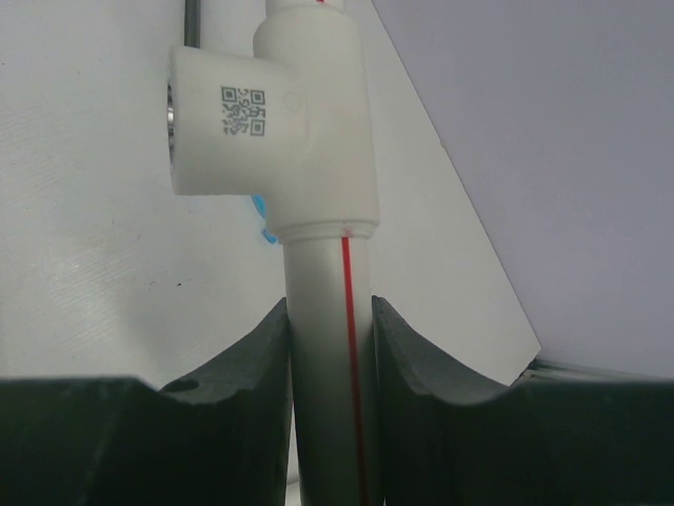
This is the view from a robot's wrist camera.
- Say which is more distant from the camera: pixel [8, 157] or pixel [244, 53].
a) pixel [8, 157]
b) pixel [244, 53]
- b
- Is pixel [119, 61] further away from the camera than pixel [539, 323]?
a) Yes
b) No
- b
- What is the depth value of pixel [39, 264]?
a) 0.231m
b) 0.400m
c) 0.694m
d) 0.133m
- b
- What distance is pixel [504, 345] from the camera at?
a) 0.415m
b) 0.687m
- b
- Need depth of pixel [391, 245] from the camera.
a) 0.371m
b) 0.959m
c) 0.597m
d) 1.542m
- c
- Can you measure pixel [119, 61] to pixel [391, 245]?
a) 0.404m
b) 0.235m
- a
